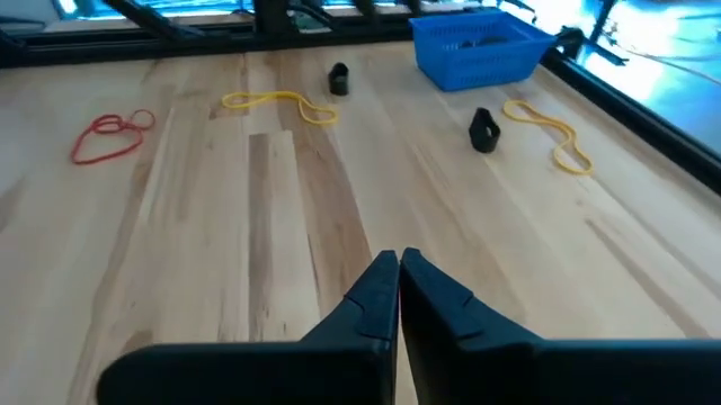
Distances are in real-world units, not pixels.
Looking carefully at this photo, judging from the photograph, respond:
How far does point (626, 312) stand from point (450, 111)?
0.866 ft

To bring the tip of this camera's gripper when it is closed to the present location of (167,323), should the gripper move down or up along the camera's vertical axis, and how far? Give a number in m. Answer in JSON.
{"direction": "down", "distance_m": 0.057}

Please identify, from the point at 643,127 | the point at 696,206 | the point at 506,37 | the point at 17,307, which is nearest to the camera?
the point at 17,307

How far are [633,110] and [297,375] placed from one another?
0.482 meters

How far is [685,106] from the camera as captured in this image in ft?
7.069

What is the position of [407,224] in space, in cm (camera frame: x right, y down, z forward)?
(3.2, 1.8, 29.3)

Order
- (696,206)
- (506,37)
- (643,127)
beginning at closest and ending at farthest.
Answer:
(696,206)
(643,127)
(506,37)

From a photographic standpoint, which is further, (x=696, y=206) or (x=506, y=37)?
(x=506, y=37)

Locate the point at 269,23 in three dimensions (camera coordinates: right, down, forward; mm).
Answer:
(-140, -258, 524)

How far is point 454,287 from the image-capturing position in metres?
0.077

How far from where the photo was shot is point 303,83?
1.524ft

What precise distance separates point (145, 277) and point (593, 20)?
12.115 feet

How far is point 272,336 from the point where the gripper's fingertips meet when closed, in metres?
0.147

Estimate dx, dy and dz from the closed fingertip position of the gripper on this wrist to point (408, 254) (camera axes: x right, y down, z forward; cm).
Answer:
(0.1, -0.4, -1.0)

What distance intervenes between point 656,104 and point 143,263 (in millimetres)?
2771

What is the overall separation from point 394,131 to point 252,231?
0.609 ft

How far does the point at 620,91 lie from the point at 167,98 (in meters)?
0.533

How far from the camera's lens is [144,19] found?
0.478 m

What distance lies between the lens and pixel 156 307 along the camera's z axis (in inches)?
9.25

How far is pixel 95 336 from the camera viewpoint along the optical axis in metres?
0.220

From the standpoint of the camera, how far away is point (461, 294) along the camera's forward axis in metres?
0.074

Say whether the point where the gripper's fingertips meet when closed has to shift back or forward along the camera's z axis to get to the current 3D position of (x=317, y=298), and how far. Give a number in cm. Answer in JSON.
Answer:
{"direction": "forward", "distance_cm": 13.3}

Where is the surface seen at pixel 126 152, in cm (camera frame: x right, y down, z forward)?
(-23.4, -4.9, 35.3)

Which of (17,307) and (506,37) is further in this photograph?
(506,37)

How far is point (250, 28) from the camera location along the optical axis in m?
0.558

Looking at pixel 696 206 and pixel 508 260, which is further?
pixel 696 206

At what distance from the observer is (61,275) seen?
0.251 m
